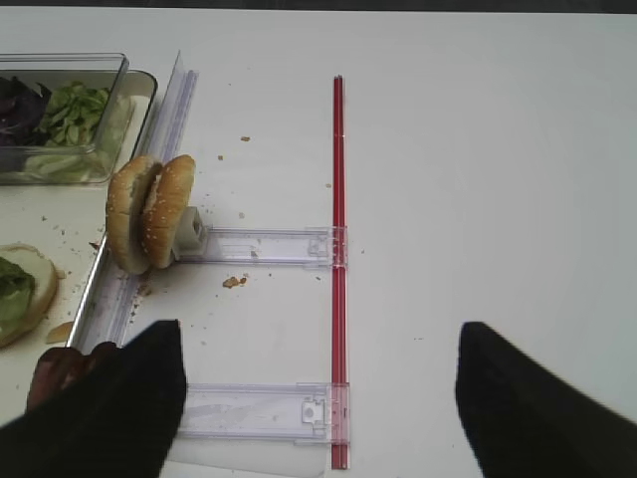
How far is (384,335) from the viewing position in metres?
0.362

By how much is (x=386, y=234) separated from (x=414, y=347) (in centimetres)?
10.2

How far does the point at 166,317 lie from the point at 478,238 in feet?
0.859

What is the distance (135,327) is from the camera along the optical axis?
364 mm

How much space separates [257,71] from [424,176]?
236 mm

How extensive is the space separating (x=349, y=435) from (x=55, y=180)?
34.0 cm

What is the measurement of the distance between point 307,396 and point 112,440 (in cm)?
26.5

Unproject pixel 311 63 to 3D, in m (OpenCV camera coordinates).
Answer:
(-0.012, -0.187, 0.566)

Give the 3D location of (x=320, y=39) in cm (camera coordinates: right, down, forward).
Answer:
(0.0, -22.5, 59.5)

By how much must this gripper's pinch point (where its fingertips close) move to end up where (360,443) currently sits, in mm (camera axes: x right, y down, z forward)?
(26, 109, 197)

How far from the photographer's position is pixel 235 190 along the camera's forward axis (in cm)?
44.7

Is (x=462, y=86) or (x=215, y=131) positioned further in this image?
(x=462, y=86)

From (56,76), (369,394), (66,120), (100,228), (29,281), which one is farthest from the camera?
(56,76)

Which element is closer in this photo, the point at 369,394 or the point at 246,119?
the point at 369,394

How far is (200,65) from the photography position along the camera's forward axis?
562 mm

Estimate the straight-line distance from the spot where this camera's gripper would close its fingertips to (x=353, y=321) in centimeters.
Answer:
25.4

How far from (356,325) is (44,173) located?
31.0 cm

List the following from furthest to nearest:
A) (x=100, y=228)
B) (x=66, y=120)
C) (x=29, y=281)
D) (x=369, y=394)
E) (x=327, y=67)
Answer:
(x=327, y=67) > (x=66, y=120) > (x=100, y=228) > (x=29, y=281) > (x=369, y=394)

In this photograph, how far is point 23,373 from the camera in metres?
0.341

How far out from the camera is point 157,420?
0.338 ft

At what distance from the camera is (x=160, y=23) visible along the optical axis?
613mm

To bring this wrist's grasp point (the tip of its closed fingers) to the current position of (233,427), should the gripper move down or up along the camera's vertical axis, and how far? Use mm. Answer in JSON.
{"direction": "down", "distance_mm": 101}

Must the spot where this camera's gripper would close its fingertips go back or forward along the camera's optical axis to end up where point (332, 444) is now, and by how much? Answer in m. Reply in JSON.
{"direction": "forward", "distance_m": 0.196}

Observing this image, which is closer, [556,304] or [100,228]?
[556,304]

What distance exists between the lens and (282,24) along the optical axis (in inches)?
24.18

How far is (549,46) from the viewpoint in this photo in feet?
1.925

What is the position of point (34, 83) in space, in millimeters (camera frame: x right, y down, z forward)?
(-294, -144, 503)
